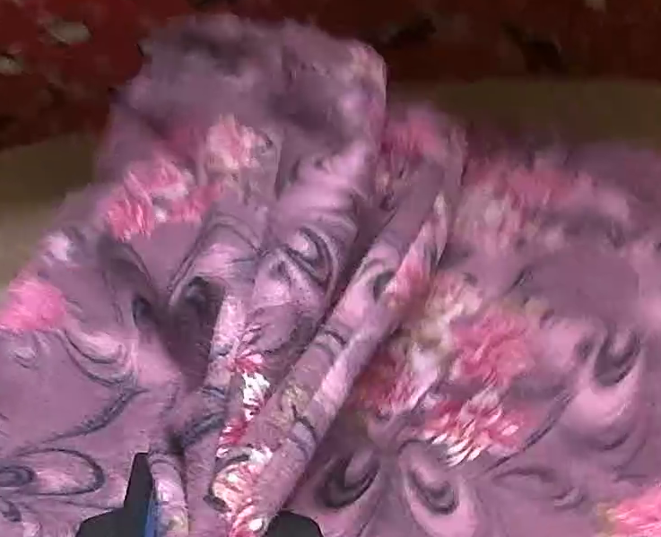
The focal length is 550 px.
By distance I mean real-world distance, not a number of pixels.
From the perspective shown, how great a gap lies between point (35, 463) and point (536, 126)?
23.9 centimetres

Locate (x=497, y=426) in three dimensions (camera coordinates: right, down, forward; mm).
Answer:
(48, 42, 146)

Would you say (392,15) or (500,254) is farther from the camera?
(392,15)

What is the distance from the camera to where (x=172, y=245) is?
6.39 inches

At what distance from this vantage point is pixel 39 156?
34.2 centimetres

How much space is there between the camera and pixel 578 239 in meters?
0.182

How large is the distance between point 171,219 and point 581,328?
0.133 m

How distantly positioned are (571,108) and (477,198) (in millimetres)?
99

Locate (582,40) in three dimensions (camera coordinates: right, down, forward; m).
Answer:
(0.162, -0.139, 0.296)

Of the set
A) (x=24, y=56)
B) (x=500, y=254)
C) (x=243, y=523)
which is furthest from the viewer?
(x=24, y=56)

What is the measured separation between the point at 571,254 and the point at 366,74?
0.301 ft

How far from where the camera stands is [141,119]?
0.206 m

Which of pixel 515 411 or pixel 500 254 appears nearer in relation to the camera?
pixel 515 411

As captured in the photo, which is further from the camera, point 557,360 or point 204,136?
point 204,136

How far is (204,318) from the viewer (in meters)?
0.140

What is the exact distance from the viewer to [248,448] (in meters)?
0.106

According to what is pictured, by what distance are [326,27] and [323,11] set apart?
0.011 m

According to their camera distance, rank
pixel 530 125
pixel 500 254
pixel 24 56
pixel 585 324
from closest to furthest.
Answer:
pixel 585 324
pixel 500 254
pixel 530 125
pixel 24 56

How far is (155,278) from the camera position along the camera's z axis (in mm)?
154

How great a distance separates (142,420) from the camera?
0.420 feet

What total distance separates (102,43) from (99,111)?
0.068m

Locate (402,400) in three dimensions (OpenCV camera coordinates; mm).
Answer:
(22, 37, 156)

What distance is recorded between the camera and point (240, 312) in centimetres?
13.4
